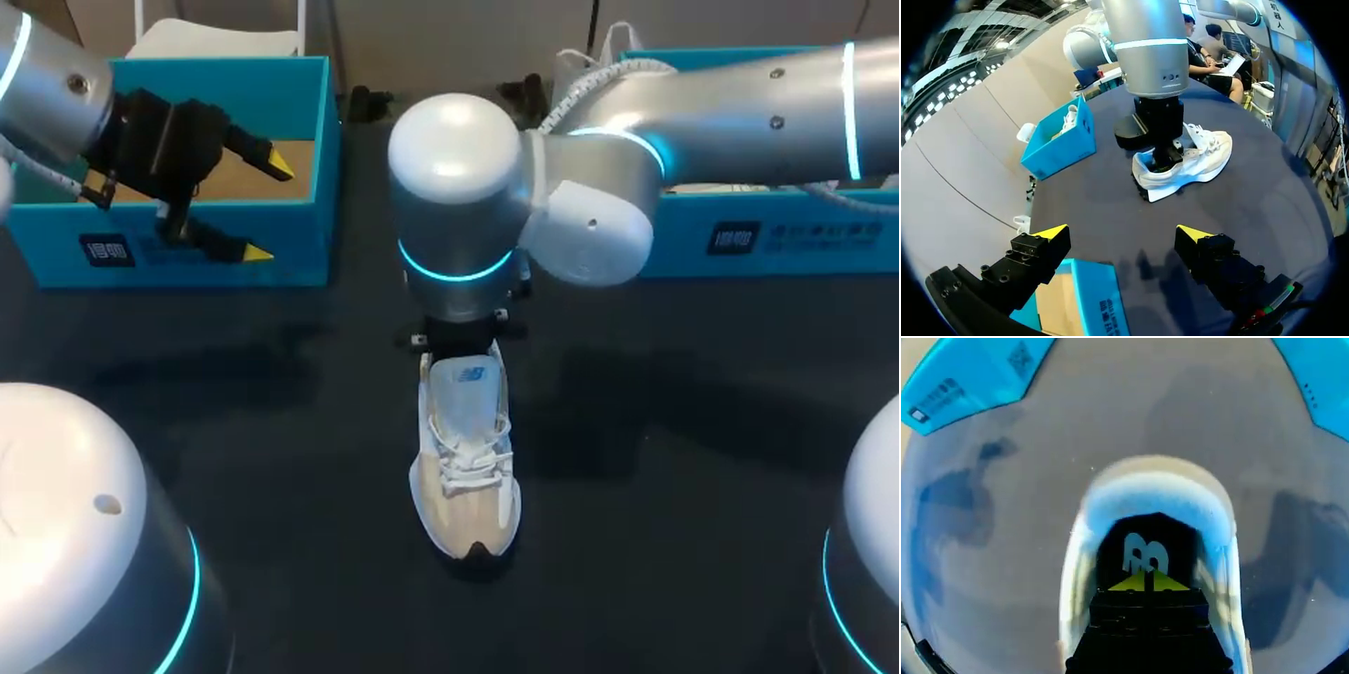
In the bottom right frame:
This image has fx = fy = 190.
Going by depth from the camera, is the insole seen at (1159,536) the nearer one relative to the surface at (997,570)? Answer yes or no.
yes
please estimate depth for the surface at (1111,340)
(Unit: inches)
around 7.9 in
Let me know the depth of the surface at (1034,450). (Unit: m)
around 0.184 m
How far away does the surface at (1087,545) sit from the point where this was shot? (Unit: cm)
around 7.6 cm
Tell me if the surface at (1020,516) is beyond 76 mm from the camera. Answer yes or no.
yes
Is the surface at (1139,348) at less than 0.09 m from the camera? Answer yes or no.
no
